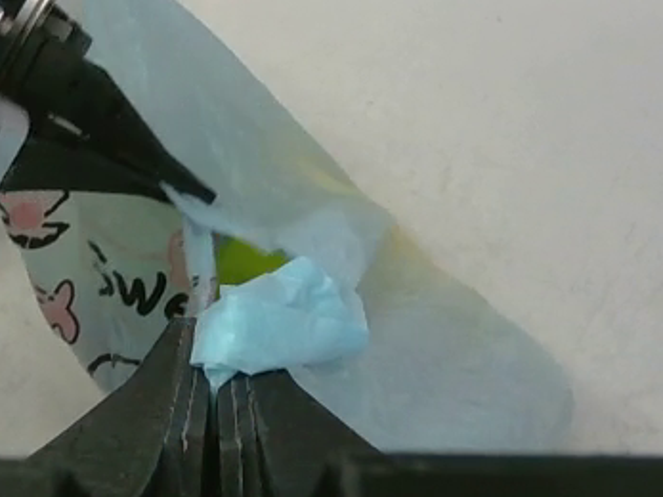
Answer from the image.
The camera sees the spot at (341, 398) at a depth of 46.9cm.
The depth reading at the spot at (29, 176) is 24.7cm.
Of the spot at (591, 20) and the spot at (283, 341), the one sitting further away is the spot at (591, 20).
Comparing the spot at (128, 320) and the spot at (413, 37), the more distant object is the spot at (413, 37).
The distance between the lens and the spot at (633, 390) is 48.2cm.
